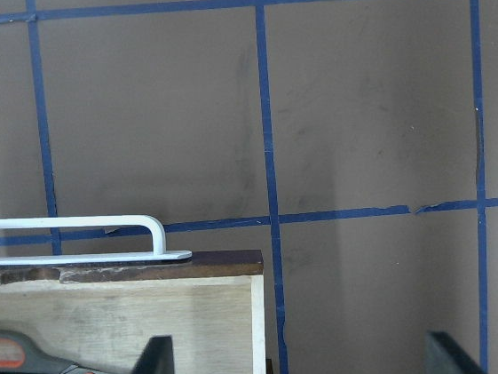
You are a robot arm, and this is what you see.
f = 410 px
| left-right and up-down from the gripper axis to the scissors at pixel column 33, row 369 (inches; count left and up as positive) | (+8, -4) |
